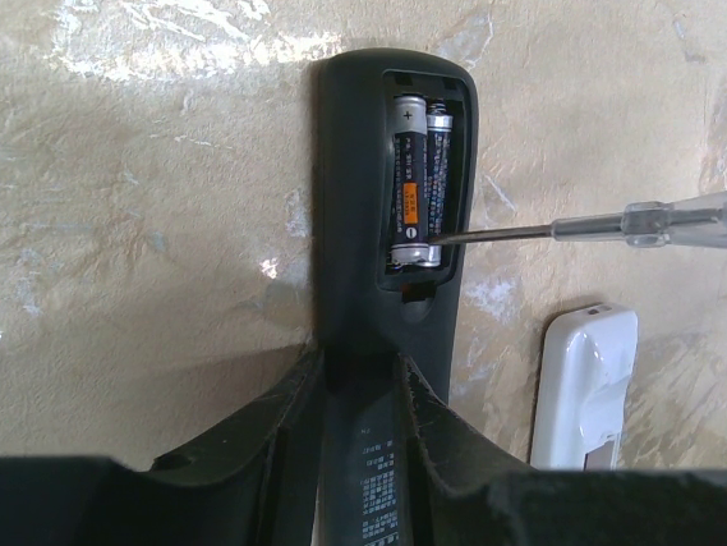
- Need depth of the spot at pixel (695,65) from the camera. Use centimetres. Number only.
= 21.5
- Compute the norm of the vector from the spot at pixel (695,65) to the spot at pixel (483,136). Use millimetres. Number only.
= 127
